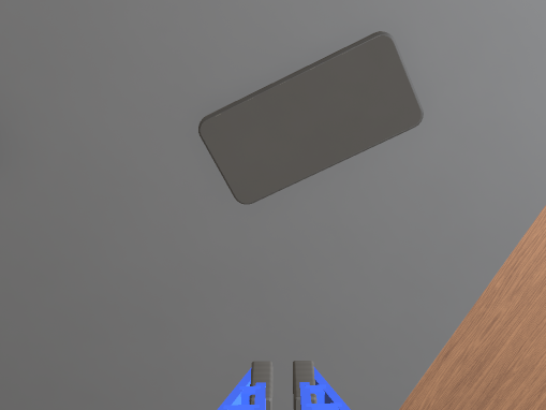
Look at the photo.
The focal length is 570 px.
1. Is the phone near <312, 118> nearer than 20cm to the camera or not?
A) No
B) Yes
A
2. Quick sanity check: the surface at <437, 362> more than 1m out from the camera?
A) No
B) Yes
B
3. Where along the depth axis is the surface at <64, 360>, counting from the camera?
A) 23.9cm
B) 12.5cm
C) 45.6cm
C
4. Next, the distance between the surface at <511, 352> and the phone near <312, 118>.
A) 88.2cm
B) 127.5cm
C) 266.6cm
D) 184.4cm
B
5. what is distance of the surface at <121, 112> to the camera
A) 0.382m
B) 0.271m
A
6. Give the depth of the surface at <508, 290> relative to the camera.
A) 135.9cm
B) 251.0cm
A
